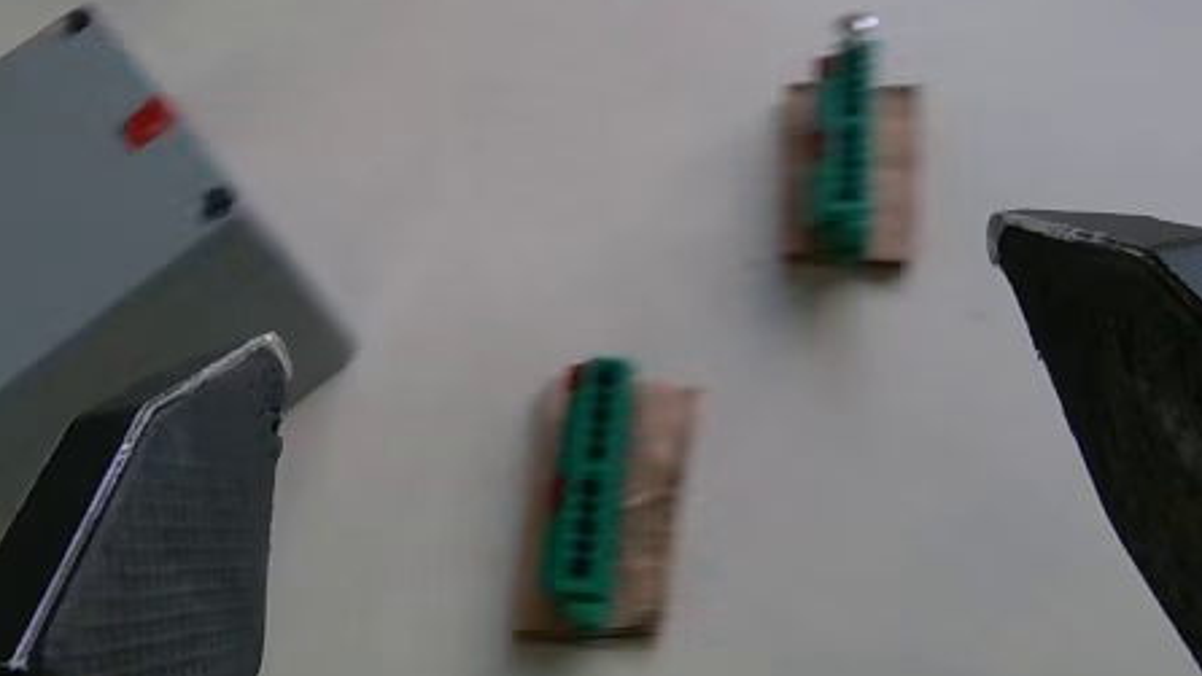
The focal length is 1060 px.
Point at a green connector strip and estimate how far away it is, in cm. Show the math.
Position in the image: (583, 545)
Edge pixels: (574, 625), (601, 360)
Apparent size = sqrt((601 - 574)^2 + (625 - 360)^2) = 266 px
True size ≈ 4.8 cm
Depth = focal length * true size / apparent size = 1060 * 4.8 / 266 = 19.1 cm
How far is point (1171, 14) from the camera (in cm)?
23.4
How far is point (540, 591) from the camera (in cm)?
19.2
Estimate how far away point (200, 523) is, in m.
0.080
